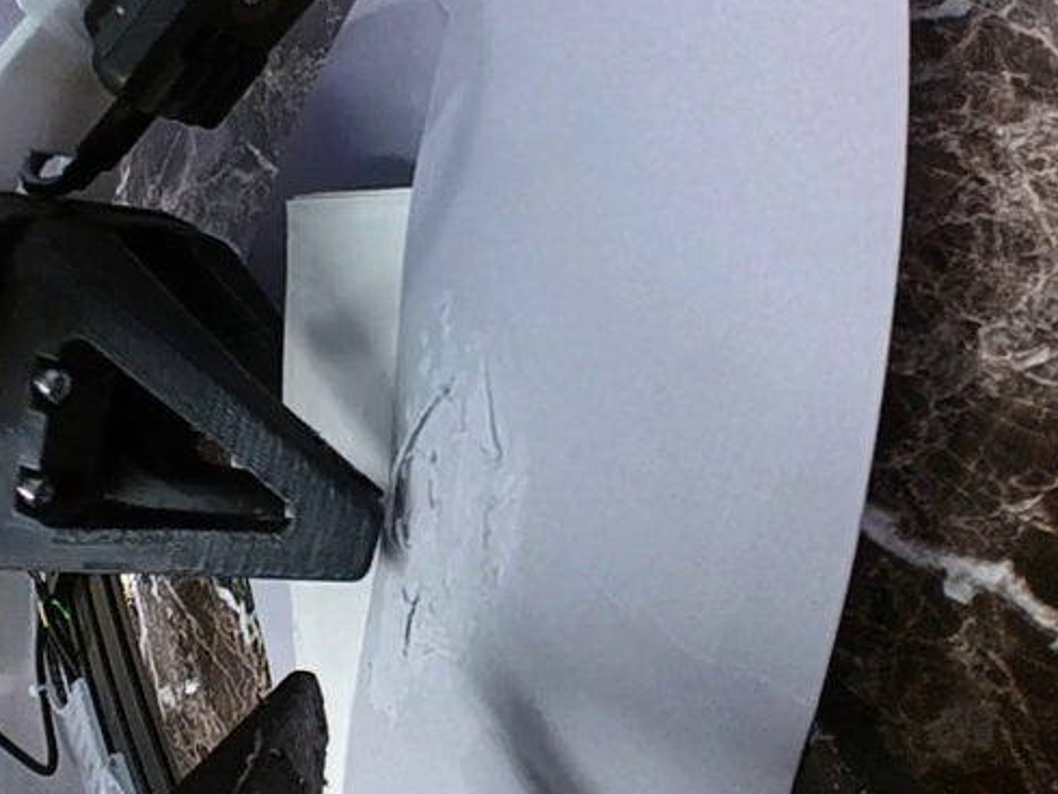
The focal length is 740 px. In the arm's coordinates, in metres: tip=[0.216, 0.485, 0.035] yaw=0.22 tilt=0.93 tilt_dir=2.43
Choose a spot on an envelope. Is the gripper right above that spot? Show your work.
Envelope: pixel (672, 313)
Where the gripper would land: (589, 698)
Offset right in the image ≈ 0.012 m
Offset up in the image ≈ 0.059 m
Image right, in the arm's axes = (cos(yaw), sin(yaw)) = (cos(0.22), sin(0.22)) = (0.976, 0.218)
Image up, in the arm's axes = (-sin(yaw), cos(yaw)) = (-0.218, 0.976)
Move = offset right * image right + offset up * image up = 0.012 * (0.976, 0.218) + 0.059 * (-0.218, 0.976) = (-0.001, 0.060) m
Goal = tip + move = (0.216, 0.485) + (-0.001, 0.060) = (0.215, 0.545) m
Length of the move = sqrt((-0.001)^2 + 0.060^2) = 0.060 m
Lined up (within 0.02 m)? 0.060 >= 0.02, so no
